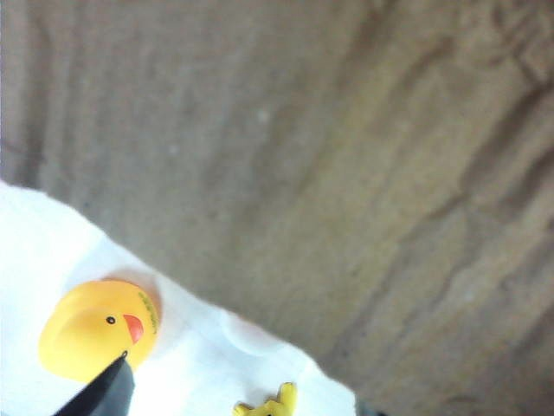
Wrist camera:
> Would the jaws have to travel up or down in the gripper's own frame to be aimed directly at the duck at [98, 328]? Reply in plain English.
To aim directly at the duck at [98, 328], the end effector must shift, in its own frame, down.
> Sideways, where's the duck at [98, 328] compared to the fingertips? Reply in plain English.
Taken left-right from the claw, the duck at [98, 328] is located 2.4 inches to the left.
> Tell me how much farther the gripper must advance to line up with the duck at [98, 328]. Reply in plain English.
In the gripper's forward direction, the gap from the tips to the duck at [98, 328] measures 1.6 inches.
